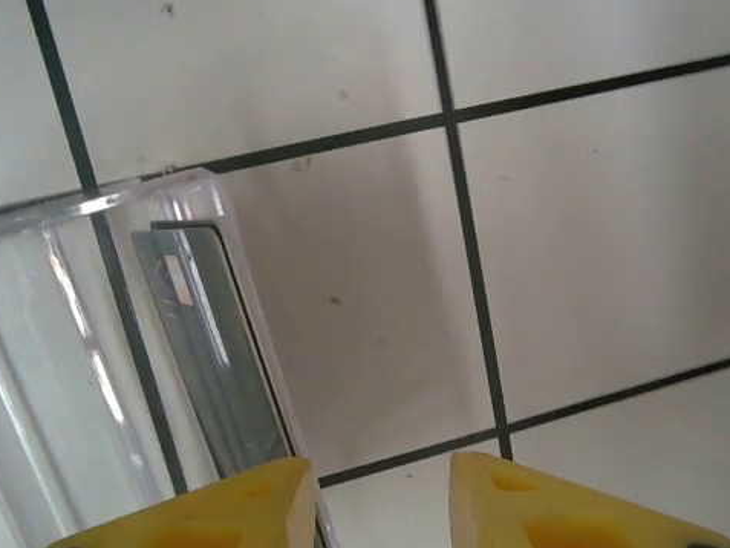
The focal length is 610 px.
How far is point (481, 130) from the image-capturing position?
0.174 meters

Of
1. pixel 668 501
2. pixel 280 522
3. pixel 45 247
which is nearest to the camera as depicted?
pixel 280 522

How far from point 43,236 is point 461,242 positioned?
115 mm

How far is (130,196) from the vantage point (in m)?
0.161

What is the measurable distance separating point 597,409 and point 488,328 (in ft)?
0.162

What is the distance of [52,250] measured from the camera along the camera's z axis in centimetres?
16.0

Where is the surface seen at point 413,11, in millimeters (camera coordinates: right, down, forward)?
(13, -72, 164)

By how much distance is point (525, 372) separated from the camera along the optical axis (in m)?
0.192

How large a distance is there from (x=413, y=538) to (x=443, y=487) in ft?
0.064

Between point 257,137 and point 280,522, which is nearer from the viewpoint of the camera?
point 280,522

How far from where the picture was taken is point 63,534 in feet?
0.575

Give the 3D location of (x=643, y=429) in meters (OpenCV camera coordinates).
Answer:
(0.095, 0.053, 0.204)

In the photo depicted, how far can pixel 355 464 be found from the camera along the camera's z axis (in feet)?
0.616

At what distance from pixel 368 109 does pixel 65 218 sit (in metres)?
0.086

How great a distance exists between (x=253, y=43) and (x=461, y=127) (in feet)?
0.203

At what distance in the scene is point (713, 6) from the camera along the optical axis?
17.9 centimetres

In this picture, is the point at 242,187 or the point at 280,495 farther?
the point at 242,187

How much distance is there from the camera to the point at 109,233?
161 mm

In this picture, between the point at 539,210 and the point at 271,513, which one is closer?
the point at 271,513

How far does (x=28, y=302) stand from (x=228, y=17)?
0.303 feet

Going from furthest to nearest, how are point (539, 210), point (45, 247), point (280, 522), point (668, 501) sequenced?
point (668, 501) → point (539, 210) → point (45, 247) → point (280, 522)

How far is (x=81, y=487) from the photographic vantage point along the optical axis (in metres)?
0.174

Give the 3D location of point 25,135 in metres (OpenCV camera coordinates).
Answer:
(-0.087, -0.035, 0.153)
